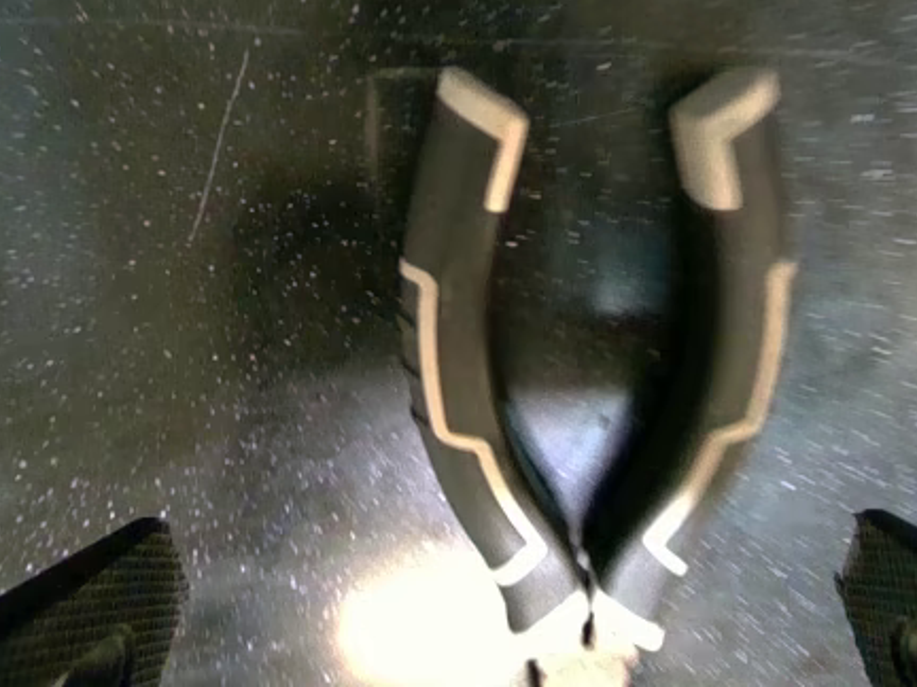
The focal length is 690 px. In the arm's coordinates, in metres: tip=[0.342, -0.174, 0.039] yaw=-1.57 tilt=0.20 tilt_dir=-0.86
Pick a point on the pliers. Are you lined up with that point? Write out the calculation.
Pliers: at (591, 579)
Going straight down, the gripper lands at: (491, 513)
Offset right in the picture ~ 0.017 m
Offset up in the picture ~ -0.017 m
Picture right, in the arm's axes = (cos(yaw), sin(yaw)) = (cos(-1.57), sin(-1.57)) = (0.001, -1.000)
Picture up, in the arm's axes = (-sin(yaw), cos(yaw)) = (1.000, 0.001)
Move = offset right * picture right + offset up * picture up = 0.017 * (0.001, -1.000) + (-0.017) * (1.000, 0.001) = (-0.017, -0.017) m
Target = tip + move = (0.342, -0.174) + (-0.017, -0.017) = (0.325, -0.191) m
Distance to move = sqrt((-0.017)**2 + (-0.017)**2) = 0.024 m
Lined up (within 0.02 m)? 0.024 >= 0.02, so no
